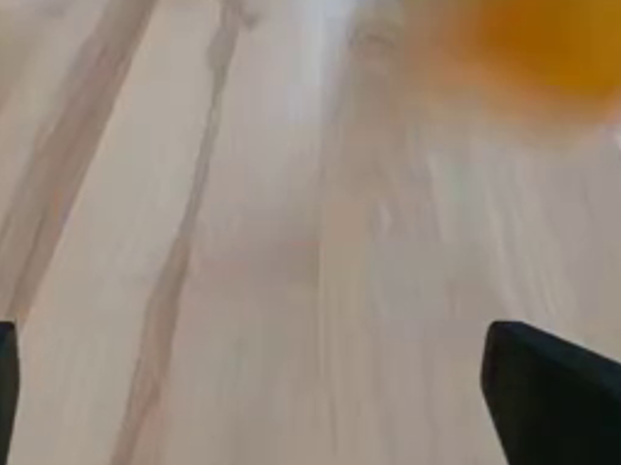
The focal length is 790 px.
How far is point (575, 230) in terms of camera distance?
0.339 metres

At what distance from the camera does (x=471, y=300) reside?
0.292 m

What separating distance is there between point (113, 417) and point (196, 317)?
48 mm

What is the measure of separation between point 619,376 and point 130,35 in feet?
1.137

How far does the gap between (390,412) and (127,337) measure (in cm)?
8.4

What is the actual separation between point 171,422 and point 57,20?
25.2 cm

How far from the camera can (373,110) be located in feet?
1.244

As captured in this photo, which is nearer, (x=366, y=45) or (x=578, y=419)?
(x=578, y=419)

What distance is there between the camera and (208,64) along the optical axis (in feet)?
1.264

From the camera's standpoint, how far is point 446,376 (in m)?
0.263

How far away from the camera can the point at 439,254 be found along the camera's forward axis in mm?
309

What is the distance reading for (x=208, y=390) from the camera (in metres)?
0.237

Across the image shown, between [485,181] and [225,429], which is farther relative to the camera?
[485,181]

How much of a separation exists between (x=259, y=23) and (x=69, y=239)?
204 millimetres

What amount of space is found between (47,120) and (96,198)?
0.057 metres

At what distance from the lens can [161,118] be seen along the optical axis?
34.2 cm

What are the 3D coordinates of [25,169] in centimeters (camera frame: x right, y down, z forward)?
(-11.3, -2.5, 29.6)

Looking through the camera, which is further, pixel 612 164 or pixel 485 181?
pixel 612 164

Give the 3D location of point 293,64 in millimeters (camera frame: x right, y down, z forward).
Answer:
(-10, -85, 400)

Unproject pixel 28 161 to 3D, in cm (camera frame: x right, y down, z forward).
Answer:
(-11.3, -2.8, 30.1)

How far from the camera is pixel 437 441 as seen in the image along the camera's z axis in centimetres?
24.3

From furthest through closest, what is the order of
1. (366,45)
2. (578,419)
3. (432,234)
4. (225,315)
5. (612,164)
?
(366,45) > (612,164) > (432,234) > (225,315) > (578,419)

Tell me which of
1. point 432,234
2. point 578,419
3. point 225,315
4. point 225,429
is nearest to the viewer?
point 578,419
